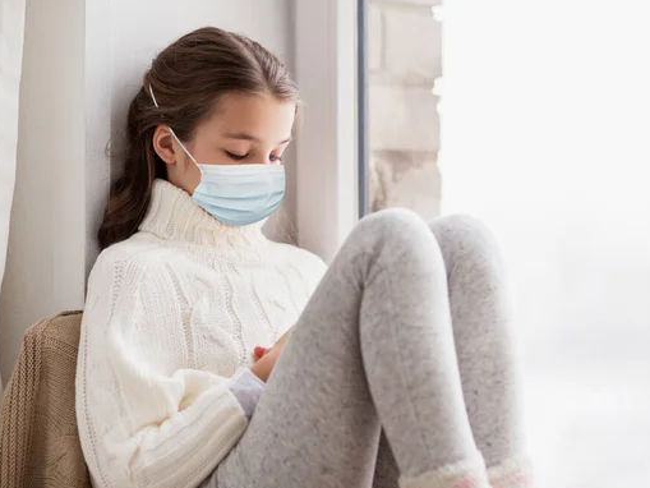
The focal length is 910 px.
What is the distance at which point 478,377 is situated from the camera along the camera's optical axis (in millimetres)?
1075

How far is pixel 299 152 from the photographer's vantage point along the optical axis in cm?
179

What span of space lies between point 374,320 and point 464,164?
71cm

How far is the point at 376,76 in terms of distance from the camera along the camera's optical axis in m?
1.75

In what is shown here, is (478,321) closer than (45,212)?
Yes

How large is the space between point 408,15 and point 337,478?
0.96m

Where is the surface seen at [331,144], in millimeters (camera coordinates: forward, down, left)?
(1744, -189, -12)

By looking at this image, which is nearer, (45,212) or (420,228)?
(420,228)

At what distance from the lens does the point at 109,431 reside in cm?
115

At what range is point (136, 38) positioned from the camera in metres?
1.52

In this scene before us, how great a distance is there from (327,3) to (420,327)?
94 centimetres

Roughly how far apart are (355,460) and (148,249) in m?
0.48

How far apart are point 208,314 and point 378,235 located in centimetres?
38

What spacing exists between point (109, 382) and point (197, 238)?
0.33 metres

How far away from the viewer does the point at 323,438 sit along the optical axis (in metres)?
1.05

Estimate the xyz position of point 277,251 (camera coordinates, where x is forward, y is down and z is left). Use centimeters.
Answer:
(156, 1, 8)

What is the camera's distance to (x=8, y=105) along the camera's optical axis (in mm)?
1316

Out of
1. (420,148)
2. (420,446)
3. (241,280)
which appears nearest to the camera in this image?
(420,446)

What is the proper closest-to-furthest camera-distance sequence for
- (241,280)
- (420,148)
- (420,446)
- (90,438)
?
1. (420,446)
2. (90,438)
3. (241,280)
4. (420,148)

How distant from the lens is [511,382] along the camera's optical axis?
3.53 feet

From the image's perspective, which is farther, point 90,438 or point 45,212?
point 45,212

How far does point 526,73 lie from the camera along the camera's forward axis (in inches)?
61.9

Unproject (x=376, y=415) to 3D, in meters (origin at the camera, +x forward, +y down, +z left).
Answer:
(1.09, 0.21, -0.06)
